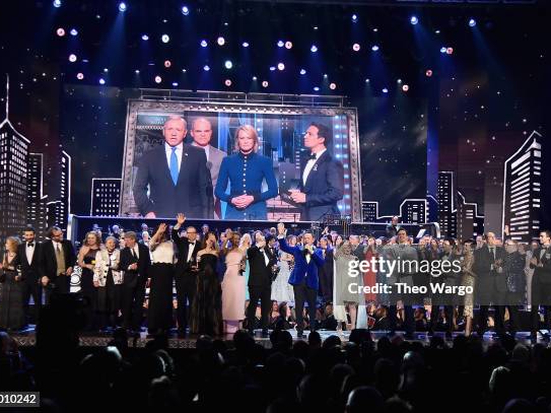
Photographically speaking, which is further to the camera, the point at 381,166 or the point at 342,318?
the point at 381,166

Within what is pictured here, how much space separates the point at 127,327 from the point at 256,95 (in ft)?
23.9

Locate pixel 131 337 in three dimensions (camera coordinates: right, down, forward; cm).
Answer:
(-222, 202, 1147)

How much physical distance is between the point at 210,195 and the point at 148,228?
2.00 m

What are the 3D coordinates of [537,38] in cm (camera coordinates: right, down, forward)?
(581, -374, 1643)

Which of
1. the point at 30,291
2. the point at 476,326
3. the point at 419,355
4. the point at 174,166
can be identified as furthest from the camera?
the point at 174,166

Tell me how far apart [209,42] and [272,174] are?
3.33m

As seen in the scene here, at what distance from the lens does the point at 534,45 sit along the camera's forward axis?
1650cm

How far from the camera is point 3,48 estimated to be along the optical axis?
15.9 metres

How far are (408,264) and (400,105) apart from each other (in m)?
5.99

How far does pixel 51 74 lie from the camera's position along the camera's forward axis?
16.6m

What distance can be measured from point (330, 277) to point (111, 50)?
7.48 meters

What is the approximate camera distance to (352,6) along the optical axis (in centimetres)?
1594

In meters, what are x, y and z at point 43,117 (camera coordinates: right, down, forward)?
(-5.15, -1.98, 16.50)

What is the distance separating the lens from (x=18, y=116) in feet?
52.9

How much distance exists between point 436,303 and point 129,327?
17.2 ft

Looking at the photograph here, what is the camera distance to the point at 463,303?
1272cm

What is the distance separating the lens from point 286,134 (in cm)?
1705

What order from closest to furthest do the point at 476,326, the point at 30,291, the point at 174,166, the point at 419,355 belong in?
1. the point at 419,355
2. the point at 30,291
3. the point at 476,326
4. the point at 174,166

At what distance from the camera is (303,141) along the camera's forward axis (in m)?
17.0

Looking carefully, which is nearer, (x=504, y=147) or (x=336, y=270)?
(x=336, y=270)

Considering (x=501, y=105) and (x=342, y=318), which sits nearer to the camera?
(x=342, y=318)

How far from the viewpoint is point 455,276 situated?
500 inches
